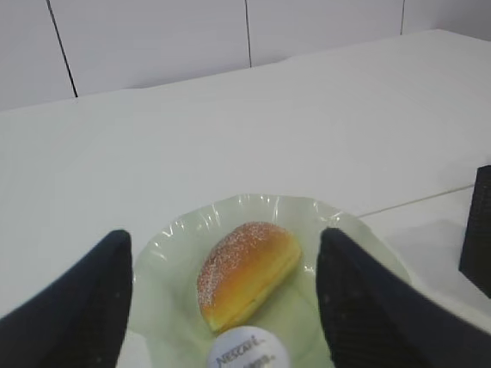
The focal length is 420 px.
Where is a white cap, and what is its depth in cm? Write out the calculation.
Location: (248, 351)
Endpoints: (211, 346), (284, 346)
Size in pixels = 284 - 211 = 73 px
Real size ≈ 2.6 cm
Depth = focal length × real size / size in pixels = 420 × 2.6 / 73 = 15.0 cm
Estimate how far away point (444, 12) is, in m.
1.048
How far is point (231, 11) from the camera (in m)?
0.924
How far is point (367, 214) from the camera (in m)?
0.473
